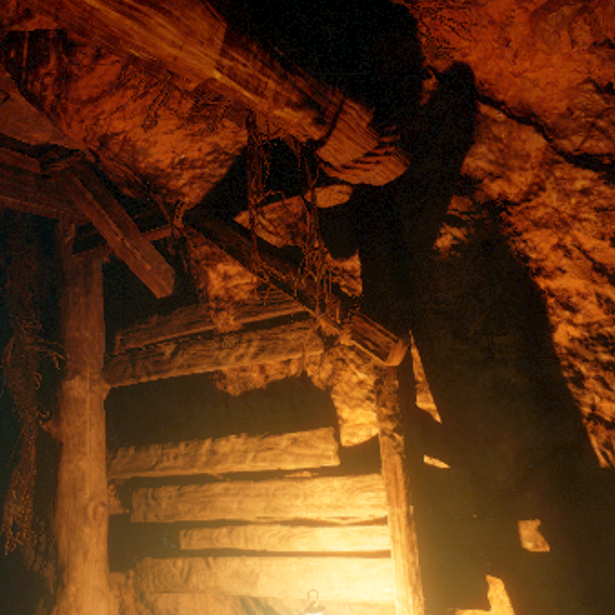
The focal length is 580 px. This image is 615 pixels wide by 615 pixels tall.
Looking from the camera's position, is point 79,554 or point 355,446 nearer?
point 355,446

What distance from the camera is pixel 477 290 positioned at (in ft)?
10.8

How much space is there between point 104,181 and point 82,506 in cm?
237

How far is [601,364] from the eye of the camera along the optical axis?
2996mm

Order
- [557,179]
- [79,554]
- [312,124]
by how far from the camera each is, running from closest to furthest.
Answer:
1. [312,124]
2. [557,179]
3. [79,554]

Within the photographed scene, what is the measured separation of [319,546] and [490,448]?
1251mm

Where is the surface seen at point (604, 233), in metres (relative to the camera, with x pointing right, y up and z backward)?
(1.56, 0.39, -2.89)

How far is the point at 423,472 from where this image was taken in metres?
3.21

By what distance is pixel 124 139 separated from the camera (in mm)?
3564

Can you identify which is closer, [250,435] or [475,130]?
[475,130]

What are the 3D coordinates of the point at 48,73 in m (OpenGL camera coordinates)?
(-1.34, 1.23, -3.16)

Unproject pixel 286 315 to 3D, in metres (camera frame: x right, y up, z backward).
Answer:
(-0.12, -0.05, -3.98)

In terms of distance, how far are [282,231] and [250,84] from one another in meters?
1.94

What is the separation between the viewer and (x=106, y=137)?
3.56 m

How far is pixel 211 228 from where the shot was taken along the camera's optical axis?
381cm

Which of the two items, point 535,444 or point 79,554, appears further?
point 79,554

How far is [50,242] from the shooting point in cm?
529

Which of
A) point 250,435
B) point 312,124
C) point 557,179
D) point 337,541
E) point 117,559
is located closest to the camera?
point 312,124

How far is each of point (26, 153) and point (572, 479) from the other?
3895mm

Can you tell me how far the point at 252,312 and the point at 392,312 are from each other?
1221mm

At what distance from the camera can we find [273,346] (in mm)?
3979

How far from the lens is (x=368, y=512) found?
3.51 metres

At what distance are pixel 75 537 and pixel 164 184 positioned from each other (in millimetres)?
2621
